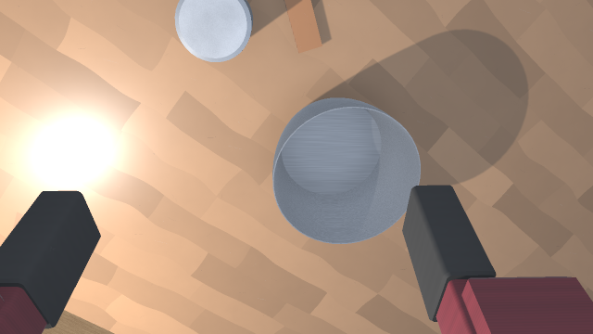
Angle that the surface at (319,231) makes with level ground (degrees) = 87°
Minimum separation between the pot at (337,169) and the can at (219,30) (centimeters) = 9.3 cm
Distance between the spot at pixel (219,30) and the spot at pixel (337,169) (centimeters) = 25.9 cm
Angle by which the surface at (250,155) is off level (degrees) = 0°
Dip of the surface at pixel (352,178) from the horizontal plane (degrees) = 0°
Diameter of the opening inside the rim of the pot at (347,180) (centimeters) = 16.1 cm
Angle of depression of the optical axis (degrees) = 67°
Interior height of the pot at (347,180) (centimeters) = 10.1 cm
